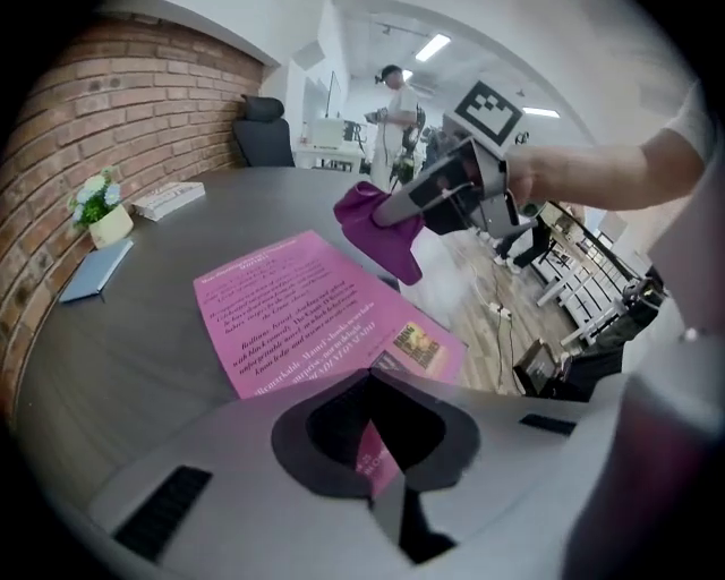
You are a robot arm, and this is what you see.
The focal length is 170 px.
Give the depth of the point at 313,199 relative to the camera.

39.0 cm

How far from the camera would you say the pink book at 295,305 is?

14.5 cm

Is it the case that the point at 286,374 lies farther from the camera than the point at 342,216?

Nope

Guess how far the point at 489,356 is from the lens.

102.7 cm

